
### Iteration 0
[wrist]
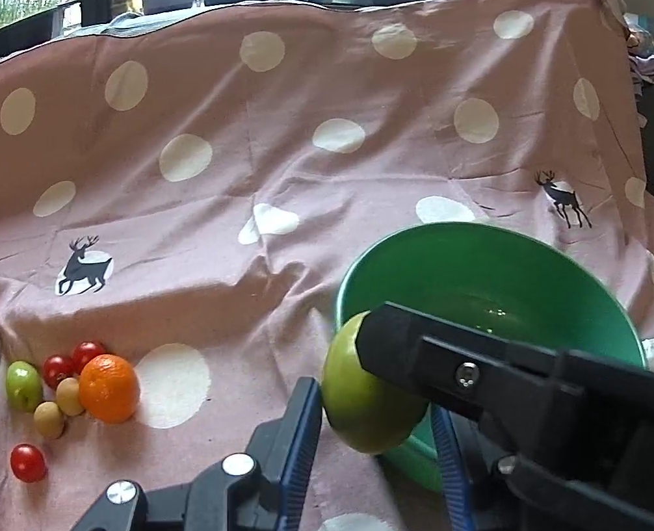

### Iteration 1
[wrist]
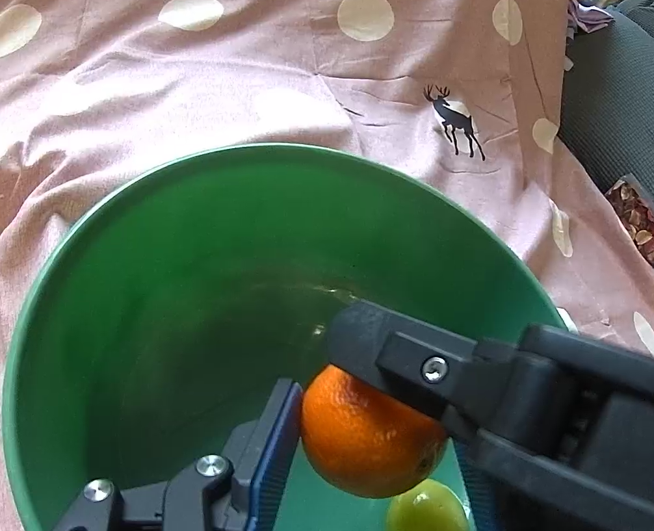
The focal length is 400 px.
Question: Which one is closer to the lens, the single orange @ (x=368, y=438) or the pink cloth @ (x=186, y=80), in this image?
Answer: The single orange

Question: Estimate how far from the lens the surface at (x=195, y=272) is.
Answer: Approximately 0.175 m

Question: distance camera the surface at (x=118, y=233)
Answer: Approximately 0.127 m

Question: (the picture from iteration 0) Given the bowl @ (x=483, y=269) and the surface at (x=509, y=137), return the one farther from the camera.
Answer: The surface at (x=509, y=137)

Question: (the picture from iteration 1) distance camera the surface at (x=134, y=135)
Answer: Approximately 0.243 m

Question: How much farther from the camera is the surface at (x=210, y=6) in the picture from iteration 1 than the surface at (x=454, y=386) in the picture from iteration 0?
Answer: 0.274 m

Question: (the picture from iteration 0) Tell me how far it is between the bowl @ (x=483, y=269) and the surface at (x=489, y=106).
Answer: Approximately 0.335 m

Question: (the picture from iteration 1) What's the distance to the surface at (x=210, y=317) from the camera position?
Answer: Approximately 0.183 m

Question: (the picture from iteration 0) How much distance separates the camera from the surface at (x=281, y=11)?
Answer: Approximately 0.512 m

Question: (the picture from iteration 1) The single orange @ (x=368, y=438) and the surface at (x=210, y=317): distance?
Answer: Approximately 0.113 m

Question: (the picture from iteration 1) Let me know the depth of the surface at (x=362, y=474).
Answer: Approximately 0.093 m

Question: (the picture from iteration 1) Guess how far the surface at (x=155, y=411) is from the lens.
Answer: Approximately 0.149 m

